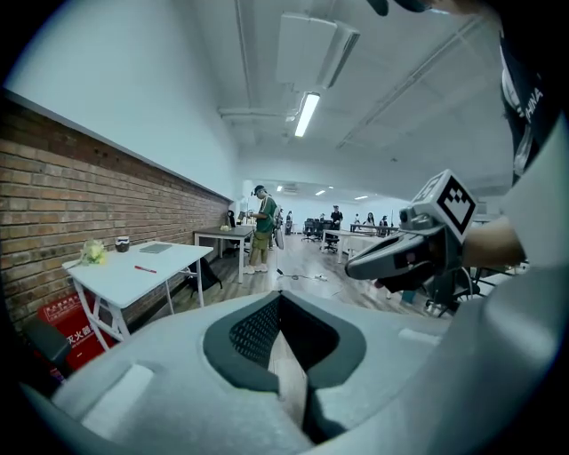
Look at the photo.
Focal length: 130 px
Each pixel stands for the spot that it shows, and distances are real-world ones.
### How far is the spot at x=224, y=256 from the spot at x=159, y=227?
Somewhere around 2.19 m.

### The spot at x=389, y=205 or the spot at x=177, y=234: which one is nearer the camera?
I'd say the spot at x=177, y=234.

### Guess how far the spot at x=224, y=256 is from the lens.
The camera is 3.16 m from the spot at x=224, y=256.

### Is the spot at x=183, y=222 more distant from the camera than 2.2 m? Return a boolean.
False

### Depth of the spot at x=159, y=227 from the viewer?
I'd estimate 1.11 m.

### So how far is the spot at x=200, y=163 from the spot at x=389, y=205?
Close to 6.07 m.

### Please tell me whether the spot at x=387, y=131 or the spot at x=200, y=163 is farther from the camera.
Looks like the spot at x=387, y=131.

